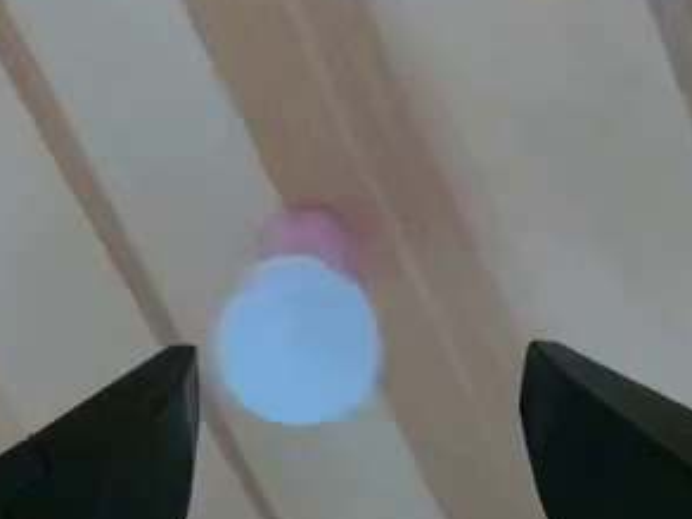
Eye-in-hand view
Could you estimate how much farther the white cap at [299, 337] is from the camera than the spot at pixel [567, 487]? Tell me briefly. Around 3.5 centimeters, I think.
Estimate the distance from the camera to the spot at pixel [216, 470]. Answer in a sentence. The spot at pixel [216, 470] sits about 20.2 centimeters away.
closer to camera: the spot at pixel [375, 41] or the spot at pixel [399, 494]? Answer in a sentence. It looks like the spot at pixel [375, 41] is nearer.
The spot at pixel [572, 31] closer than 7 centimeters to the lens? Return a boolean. false
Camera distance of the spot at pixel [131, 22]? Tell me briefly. Around 16.9 centimeters.
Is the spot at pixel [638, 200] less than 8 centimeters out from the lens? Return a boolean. false
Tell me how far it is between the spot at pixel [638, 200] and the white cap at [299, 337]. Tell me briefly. Close to 9.6 centimeters.
